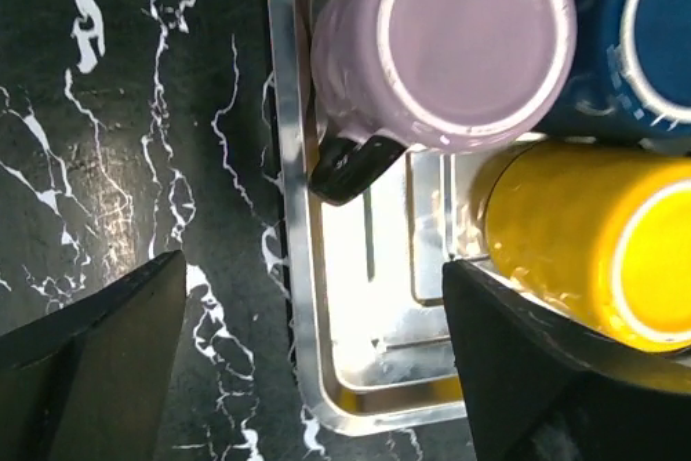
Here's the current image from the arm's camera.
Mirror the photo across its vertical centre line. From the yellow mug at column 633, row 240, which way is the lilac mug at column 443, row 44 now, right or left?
right
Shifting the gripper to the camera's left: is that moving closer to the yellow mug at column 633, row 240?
no
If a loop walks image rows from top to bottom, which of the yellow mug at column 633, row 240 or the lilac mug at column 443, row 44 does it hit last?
the yellow mug
